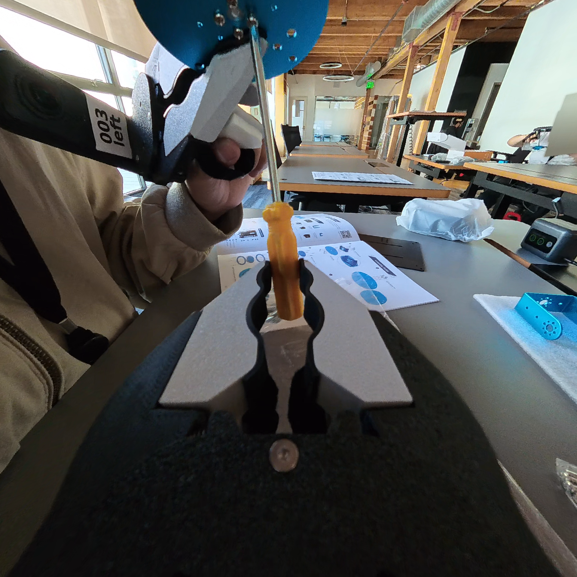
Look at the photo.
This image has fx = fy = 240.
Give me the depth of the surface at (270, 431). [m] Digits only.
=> 0.184
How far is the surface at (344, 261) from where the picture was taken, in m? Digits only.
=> 0.419
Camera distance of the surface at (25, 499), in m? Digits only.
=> 0.148
